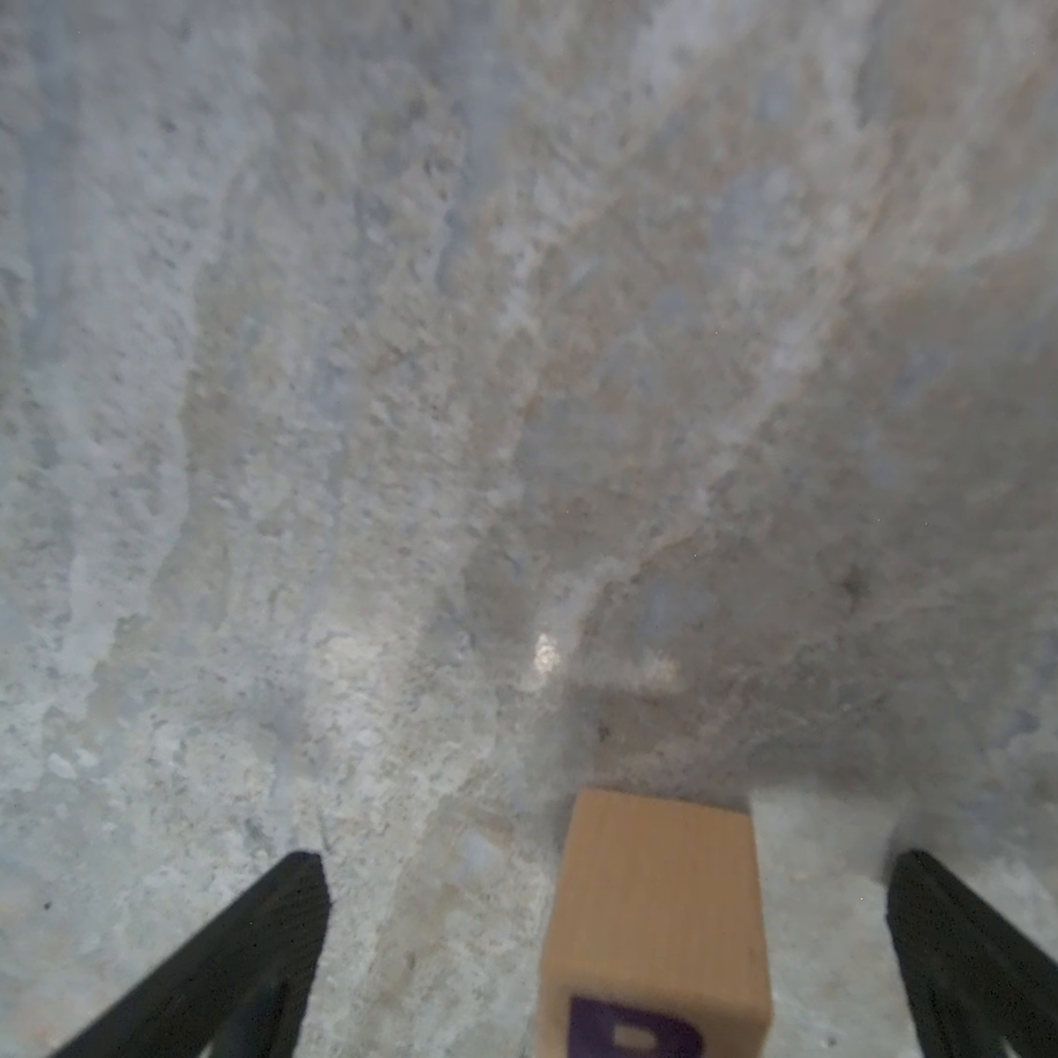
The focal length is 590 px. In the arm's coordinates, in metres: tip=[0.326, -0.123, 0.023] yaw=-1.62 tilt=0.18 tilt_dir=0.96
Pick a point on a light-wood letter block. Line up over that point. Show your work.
Light-wood letter block: at (657, 907)
Where the gripper would land: (612, 873)
Gap right in the image ≈ 0.008 m
Gap up in the image ≈ 0.007 m (measured in the arm's xy plane; from this camera angle, the point appears below the landing spot)
Image right, in the arm's axes = (cos(yaw), sin(yaw)) = (cos(-1.62), sin(-1.62)) = (-0.049, -0.999)
Image up, in the arm's axes = (-sin(yaw), cos(yaw)) = (0.999, -0.049)
Move = gap right × image right + gap up × image up = 0.008 × (-0.049, -0.999) + 0.007 × (0.999, -0.049) = (0.007, -0.008) m
Goal = tip + move = (0.326, -0.123) + (0.007, -0.008) = (0.333, -0.131) m
Distance to move = √(0.007² + (-0.008)²) = 0.011 m
Lined up before the move (within 0.02 m)? 0.011 < 0.02, so yes
